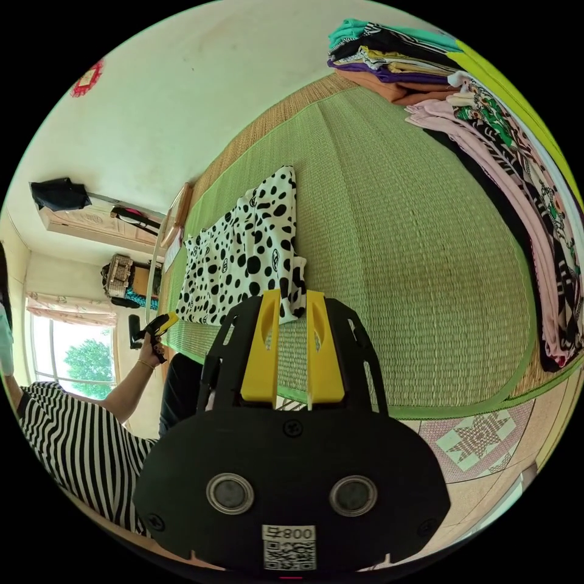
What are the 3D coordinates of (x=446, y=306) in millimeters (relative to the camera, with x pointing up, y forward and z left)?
(-11, 148, -172)

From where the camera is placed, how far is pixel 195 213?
0.76 m

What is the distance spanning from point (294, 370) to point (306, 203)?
0.980ft

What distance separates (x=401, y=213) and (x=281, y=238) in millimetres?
196

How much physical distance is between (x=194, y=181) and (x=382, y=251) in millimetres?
1301

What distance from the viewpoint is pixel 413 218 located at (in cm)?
18.1

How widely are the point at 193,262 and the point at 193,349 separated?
315mm

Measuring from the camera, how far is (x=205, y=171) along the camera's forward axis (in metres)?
0.81

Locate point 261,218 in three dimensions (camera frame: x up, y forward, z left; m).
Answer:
(0.161, 0.329, 0.069)

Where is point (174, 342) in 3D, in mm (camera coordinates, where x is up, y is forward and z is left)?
(-212, 662, 562)

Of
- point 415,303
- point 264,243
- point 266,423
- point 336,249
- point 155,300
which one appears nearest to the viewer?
point 266,423

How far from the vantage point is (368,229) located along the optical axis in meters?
0.22

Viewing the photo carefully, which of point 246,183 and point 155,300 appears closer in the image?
point 246,183

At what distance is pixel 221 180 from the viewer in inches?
24.18

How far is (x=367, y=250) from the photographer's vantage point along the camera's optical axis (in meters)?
0.21

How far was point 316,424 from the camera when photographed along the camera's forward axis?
0.05 m

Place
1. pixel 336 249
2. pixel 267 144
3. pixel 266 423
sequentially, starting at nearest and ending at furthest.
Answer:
pixel 266 423, pixel 336 249, pixel 267 144

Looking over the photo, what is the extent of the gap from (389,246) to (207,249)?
1.735 ft

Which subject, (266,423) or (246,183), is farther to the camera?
(246,183)

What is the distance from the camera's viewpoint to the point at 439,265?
0.518 feet

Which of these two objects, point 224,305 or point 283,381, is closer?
point 283,381

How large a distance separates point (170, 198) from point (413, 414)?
1678 millimetres

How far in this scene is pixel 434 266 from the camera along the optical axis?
162mm
